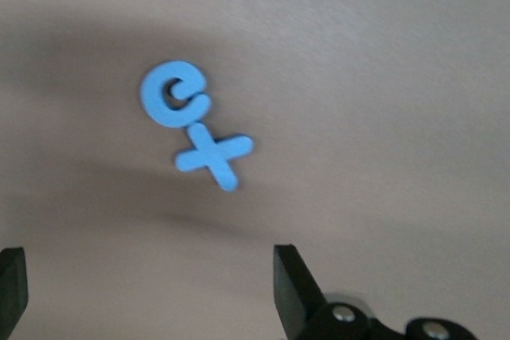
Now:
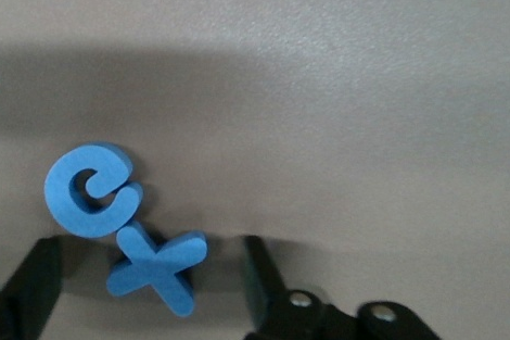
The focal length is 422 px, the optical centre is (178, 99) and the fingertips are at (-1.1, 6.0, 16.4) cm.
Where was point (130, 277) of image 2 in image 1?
[194, 158]
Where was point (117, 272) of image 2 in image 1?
[184, 154]
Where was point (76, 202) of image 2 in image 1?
[163, 101]
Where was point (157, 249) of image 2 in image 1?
[215, 142]
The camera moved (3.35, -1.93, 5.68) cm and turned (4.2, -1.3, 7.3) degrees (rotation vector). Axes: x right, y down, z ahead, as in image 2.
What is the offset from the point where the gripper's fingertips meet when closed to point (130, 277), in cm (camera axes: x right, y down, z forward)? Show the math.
Match in image 1: (194, 158)
Lens distortion: small
Without the rotation = (194, 158) rotated by (-4.2, 1.3, -7.3) degrees = (213, 187)
Shift in y = 187 − 277 = -90 px
Pixels from centre = 187 − 99 = 88 px
Depth = (focal length × move down − pixels from centre × move ahead) ÷ shift = (422 × (-1.93) − 88 × 5.68) ÷ (-90) = (-814.46 − 499.84) ÷ (-90) = -1314.3 ÷ (-90) = 14.6 cm
Right of the camera = (x − centre x) × depth ÷ focal length = (130 − 178) × 14.6 ÷ 422 = -1.7 cm
Down from the camera = (y − centre y) × depth ÷ focal length = (277 − 99) × 14.6 ÷ 422 = 6.2 cm
From the fingertips = (right, down, depth) − fingertips = (-1.7, 6.2, 14.6) − (-1.1, 6.0, 16.4) = (-0.6, 0.2, -1.8) cm
Is that point where the fingertips would close? yes
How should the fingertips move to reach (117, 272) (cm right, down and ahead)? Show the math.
Match in image 1: (184, 154)
Lens distortion: small
Without the rotation = (184, 154) rotated by (-4.2, 1.3, -7.3) degrees = (203, 184)
Shift in y = 184 − 272 = -88 px
Pixels from centre = 184 − 99 = 85 px
Depth = (focal length × move down − pixels from centre × move ahead) ÷ shift = (422 × (-1.93) − 85 × 5.68) ÷ (-88) = (-814.46 − 482.8) ÷ (-88) = -1297.26 ÷ (-88) = 14.7 cm
Right of the camera = (x − centre x) × depth ÷ focal length = (117 − 178) × 14.7 ÷ 422 = -2.1 cm
Down from the camera = (y − centre y) × depth ÷ focal length = (272 − 99) × 14.7 ÷ 422 = 6.0 cm
From the fingertips = (right, down, depth) − fingertips = (-2.1, 6.0, 14.7) − (-1.1, 6.0, 16.4) = (-1.0, 0.0, -1.7) cm
Is that point where the fingertips would close? yes
